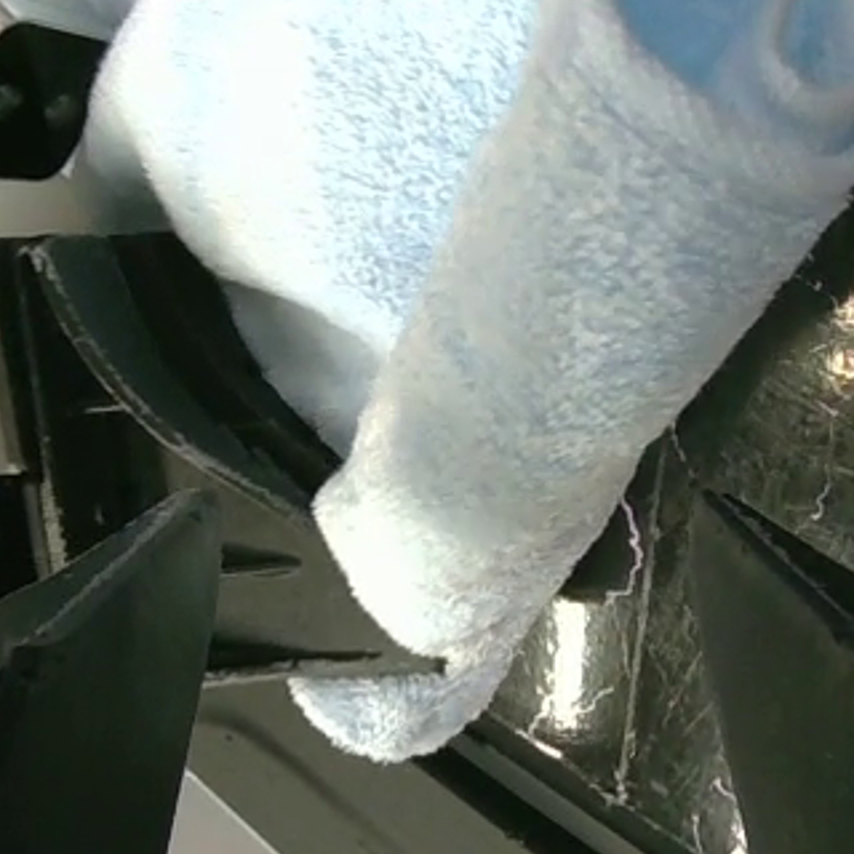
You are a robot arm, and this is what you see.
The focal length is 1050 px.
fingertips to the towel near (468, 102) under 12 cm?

Yep

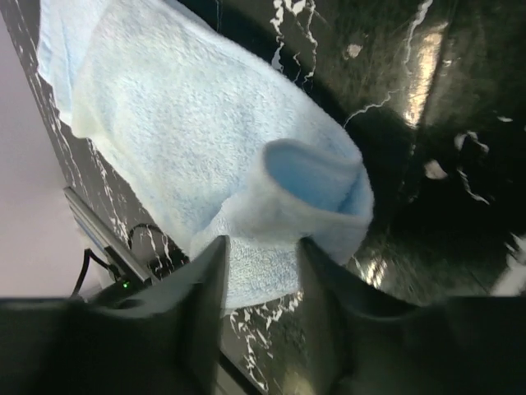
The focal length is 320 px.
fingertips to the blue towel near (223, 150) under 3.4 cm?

Nope

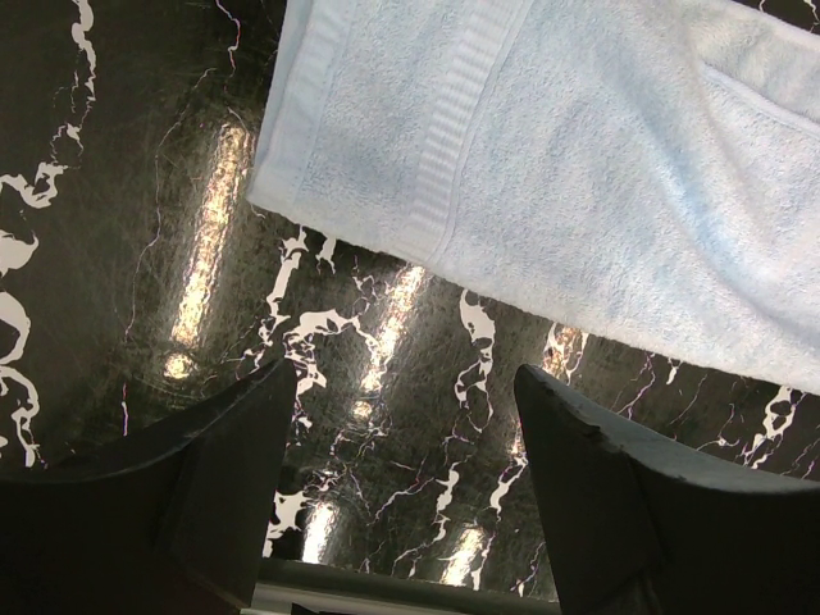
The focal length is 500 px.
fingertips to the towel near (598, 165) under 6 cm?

Nope

